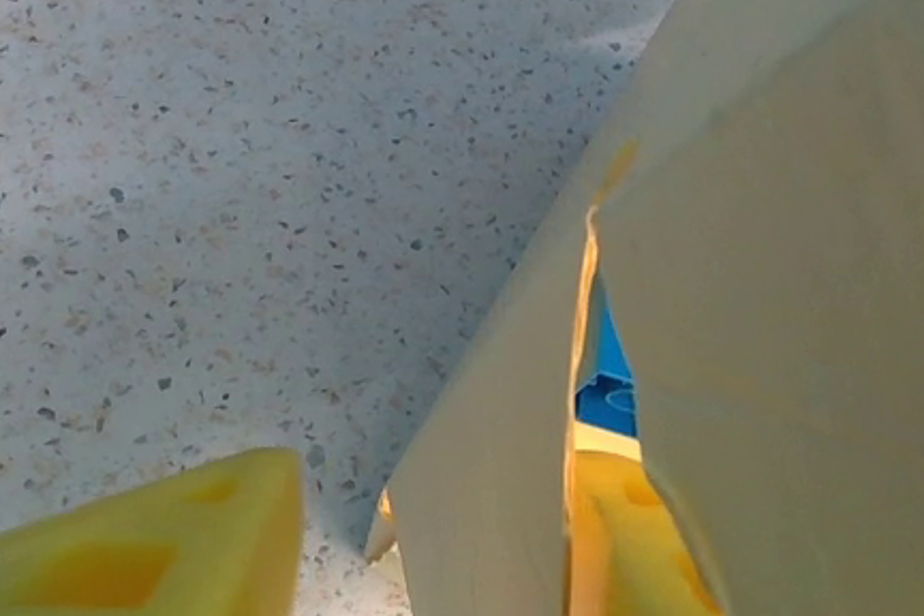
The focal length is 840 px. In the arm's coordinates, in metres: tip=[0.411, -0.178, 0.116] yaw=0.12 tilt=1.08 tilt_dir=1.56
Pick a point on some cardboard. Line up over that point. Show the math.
Cardboard: pixel (824, 199)
Where the gripper would land: (307, 609)
Gap right in the picture ≈ 0.012 m
Gap up in the picture ≈ 0.007 m
Picture right, in the arm's axes = (cos(yaw), sin(yaw)) = (cos(0.12), sin(0.12)) = (0.993, 0.120)
Picture up, in the arm's axes = (-sin(yaw), cos(yaw)) = (-0.120, 0.993)
Move = gap right × picture right + gap up × picture up = 0.012 × (0.993, 0.120) + 0.007 × (-0.120, 0.993) = (0.011, 0.008) m
New position = tip + move = (0.411, -0.178) + (0.011, 0.008) = (0.422, -0.170) m
Distance to move = √(0.011² + 0.008²) = 0.014 m
Lined up already (within 0.02 m)? 0.014 < 0.02, so yes
